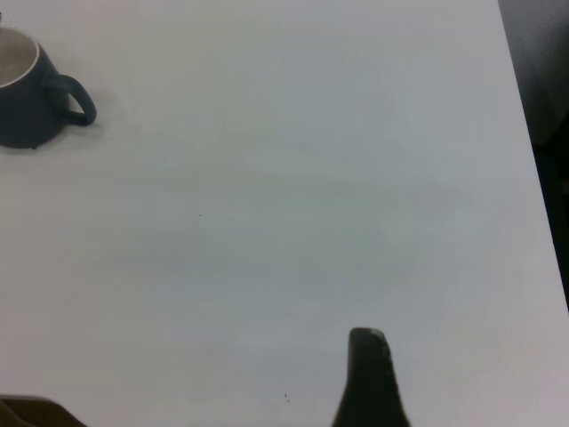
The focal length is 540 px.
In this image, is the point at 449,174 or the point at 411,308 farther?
the point at 449,174

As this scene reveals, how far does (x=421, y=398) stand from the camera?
1.494 feet

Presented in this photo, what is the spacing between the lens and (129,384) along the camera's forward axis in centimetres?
45.5

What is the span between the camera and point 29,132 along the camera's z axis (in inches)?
20.91

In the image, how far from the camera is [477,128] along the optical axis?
583 millimetres

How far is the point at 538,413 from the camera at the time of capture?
45.2cm

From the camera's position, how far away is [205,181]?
544 millimetres

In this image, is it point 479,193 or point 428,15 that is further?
point 428,15

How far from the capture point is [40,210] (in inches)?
20.68

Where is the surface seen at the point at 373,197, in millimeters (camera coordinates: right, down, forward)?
(94, -20, 541)

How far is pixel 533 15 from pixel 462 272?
51.3 centimetres

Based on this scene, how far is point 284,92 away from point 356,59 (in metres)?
0.097

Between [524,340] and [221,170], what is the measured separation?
0.324m

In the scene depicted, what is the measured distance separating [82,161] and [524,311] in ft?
1.468

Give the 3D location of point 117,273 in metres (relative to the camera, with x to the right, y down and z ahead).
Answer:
(-0.148, 0.051, 0.498)

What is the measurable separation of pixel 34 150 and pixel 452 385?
45.8 centimetres

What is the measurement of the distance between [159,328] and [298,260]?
5.49 inches

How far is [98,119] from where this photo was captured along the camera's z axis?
22.65 inches

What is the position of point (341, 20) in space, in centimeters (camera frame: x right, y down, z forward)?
(7.4, -23.6, 65.0)

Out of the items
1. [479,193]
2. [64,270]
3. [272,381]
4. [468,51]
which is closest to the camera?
[272,381]

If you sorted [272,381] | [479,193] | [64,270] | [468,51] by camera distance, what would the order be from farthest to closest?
[468,51], [479,193], [64,270], [272,381]

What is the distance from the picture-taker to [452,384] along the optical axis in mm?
461

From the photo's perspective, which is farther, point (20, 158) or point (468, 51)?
point (468, 51)
